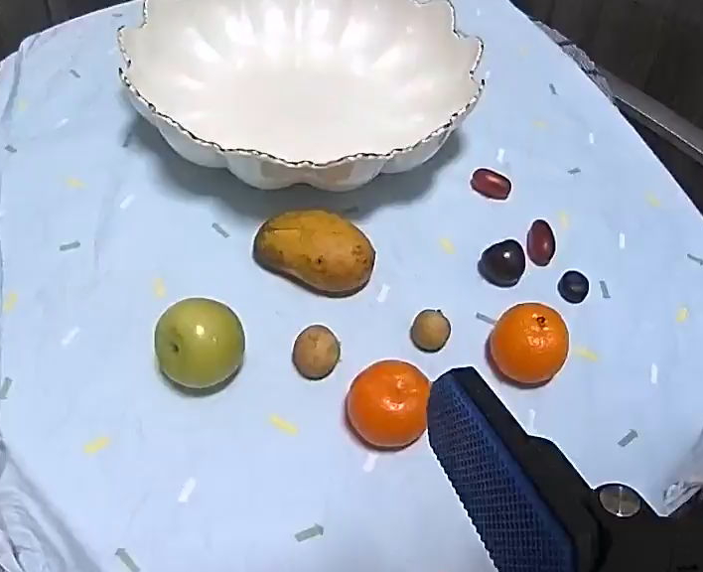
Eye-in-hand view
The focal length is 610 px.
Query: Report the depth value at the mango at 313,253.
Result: 36 cm
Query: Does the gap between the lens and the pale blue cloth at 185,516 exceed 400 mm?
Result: no
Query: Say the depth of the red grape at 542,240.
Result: 40 cm
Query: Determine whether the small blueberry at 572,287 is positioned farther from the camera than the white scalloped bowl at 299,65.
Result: no
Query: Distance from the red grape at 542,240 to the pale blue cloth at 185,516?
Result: 28 cm
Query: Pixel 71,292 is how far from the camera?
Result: 35 cm
